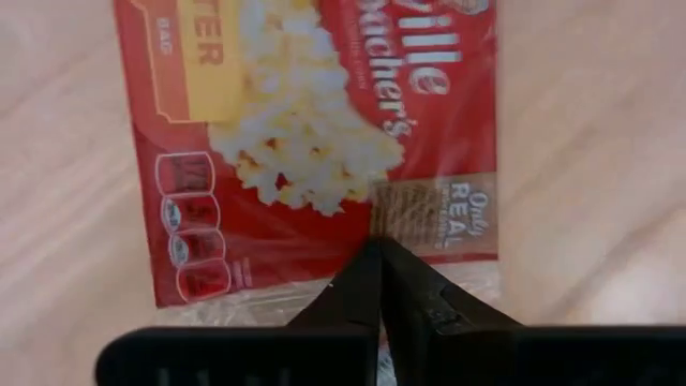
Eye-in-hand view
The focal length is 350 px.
estimated depth of the popcorn bag at <311, 150> = 10.0cm.
distance from camera to the surface at <36, 129> = 8.9cm.
d(the surface at <101, 284>, the popcorn bag at <311, 150>) = 6.9cm.
camera depth of the surface at <378, 27> = 10.0cm.
the surface at <101, 284> camera distance = 9.5cm.
depth of the surface at <635, 39> = 12.5cm.
camera depth of the surface at <448, 28> = 10.4cm.
the surface at <357, 57> camera range = 10.0cm.
